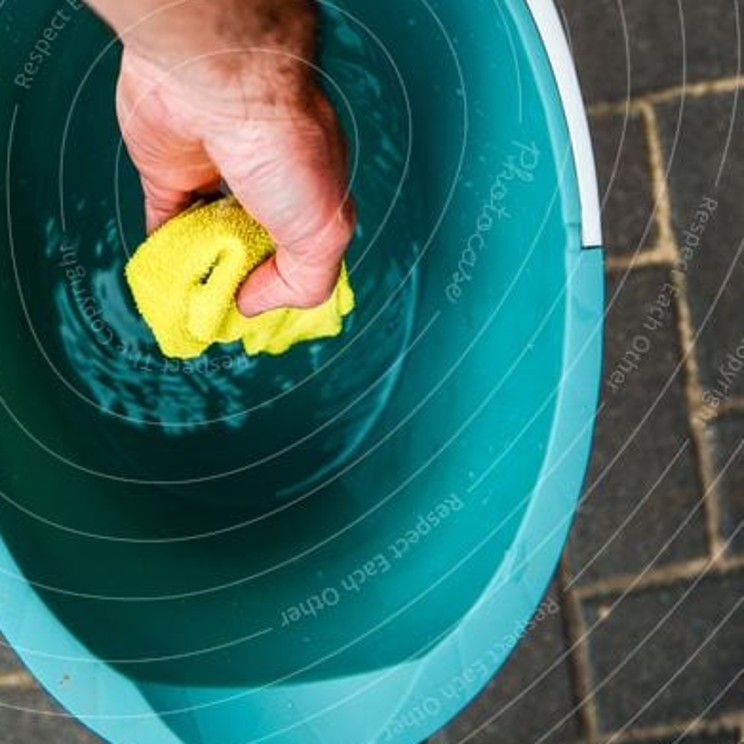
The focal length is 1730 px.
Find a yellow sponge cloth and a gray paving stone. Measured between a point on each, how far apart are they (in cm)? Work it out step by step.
Yellow sponge cloth: pixel (212, 282), depth: about 72.6 cm
Gray paving stone: pixel (640, 444), depth: about 88.6 cm
Offset across the image: about 23.5 cm
Depth offset = 88.6 - 72.6 = 16.0 cm
Straight-line distance = sqrt(offset across the image^2 + depth offset^2) = sqrt(23.5^2 + 16.0^2) = 28.4 cm
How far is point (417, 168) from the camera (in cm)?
82.1
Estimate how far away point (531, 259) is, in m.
0.752
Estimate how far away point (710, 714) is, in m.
0.893
